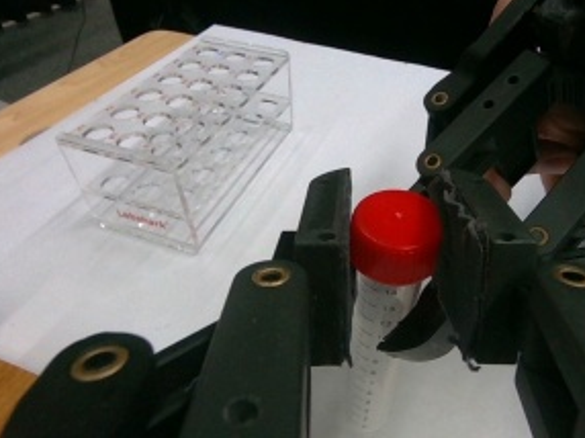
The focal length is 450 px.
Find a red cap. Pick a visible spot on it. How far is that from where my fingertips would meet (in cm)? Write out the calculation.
Where the fingertips would meet: at (391, 222), depth ≈ 11.4 cm
Red cap: at (397, 220), depth ≈ 10.0 cm
Ahead = object depth - fingertip depth = 10.0 - 11.4 = -1.4 cm
Right of the fingertips ≈ 0.0 cm
Down from the fingertips ≈ -0.1 cm
Straight-line distance = √(ahead² + right² + down²) = √((-1.4)² + 0.0² + (-0.1)²) = 1.4 cm
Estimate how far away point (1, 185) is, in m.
0.33
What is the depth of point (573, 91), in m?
0.14
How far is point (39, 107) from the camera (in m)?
0.44
